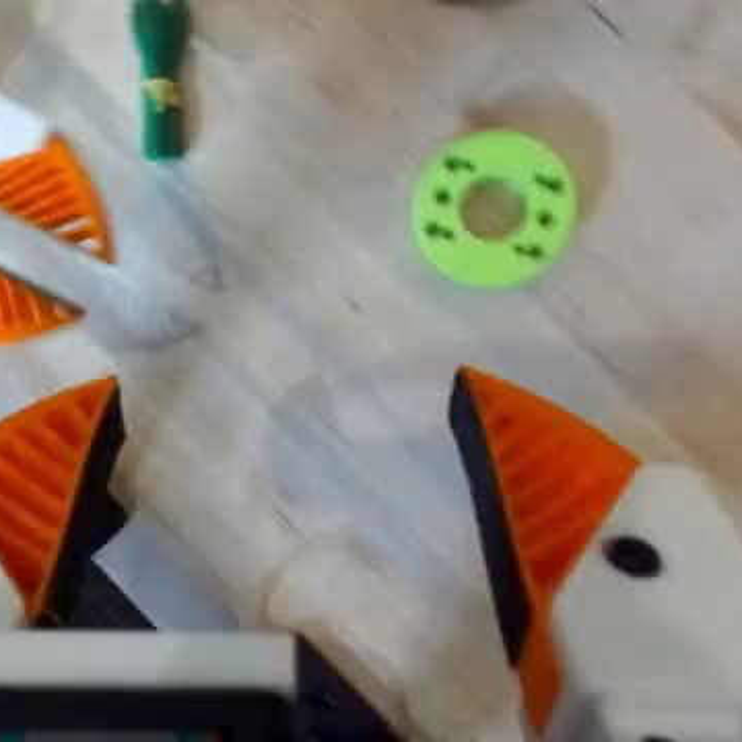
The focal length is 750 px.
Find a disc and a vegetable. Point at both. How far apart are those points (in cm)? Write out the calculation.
Disc: at (497, 211), depth ≈ 43.9 cm
Vegetable: at (159, 77), depth ≈ 45.3 cm
Difference across the image ≈ 21.5 cm
Depth difference = 45.3 − 43.9 = 1.4 cm
Total distance = √(difference across the image² + depth difference²) = √(21.5² + 1.4²) = 21.5 cm
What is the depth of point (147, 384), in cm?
48.5
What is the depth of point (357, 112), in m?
0.452
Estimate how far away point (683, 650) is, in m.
0.090
